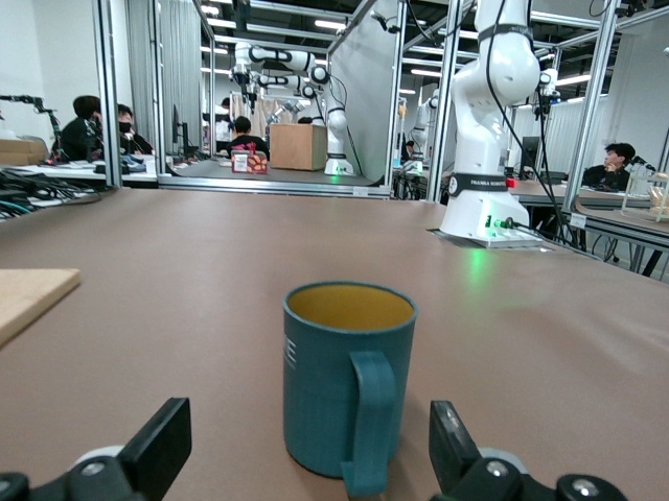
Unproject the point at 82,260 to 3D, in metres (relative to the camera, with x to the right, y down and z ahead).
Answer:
(-0.382, 0.009, 0.601)

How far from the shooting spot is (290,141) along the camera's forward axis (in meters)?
2.97

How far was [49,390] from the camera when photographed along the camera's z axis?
0.953 feet

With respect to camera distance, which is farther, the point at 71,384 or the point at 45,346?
the point at 45,346

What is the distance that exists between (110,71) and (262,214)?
72.1 cm

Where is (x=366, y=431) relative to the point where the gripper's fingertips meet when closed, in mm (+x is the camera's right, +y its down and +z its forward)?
(24, 22, 29)

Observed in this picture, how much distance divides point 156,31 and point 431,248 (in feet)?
5.41

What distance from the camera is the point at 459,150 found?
890 mm

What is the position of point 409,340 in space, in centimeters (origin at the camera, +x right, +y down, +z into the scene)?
(3.9, 4.7, 22.0)

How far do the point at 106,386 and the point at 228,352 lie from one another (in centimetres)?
9.8

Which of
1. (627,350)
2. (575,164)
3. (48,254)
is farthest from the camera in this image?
(575,164)

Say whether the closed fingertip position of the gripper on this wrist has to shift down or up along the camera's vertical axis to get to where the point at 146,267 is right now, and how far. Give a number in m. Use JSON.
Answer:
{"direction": "up", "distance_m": 0.043}

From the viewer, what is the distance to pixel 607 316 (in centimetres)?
50.9

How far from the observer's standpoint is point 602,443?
0.896ft

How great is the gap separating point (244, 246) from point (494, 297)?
0.44 metres

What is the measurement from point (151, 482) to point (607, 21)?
6.504 feet

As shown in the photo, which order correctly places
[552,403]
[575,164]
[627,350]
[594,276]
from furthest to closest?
[575,164] → [594,276] → [627,350] → [552,403]

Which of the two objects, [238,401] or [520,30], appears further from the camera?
[520,30]

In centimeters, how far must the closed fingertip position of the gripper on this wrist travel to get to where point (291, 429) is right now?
8.7

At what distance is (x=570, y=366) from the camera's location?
37.3 centimetres

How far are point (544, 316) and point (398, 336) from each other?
0.36m

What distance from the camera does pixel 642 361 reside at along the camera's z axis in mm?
395

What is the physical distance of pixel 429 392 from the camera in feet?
1.05

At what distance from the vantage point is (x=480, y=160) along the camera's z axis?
85.4 centimetres

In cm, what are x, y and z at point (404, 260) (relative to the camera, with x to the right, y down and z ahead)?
(11.8, 1.0, 72.1)

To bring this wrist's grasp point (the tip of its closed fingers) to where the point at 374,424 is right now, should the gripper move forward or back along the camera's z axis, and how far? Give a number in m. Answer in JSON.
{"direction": "forward", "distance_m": 0.028}
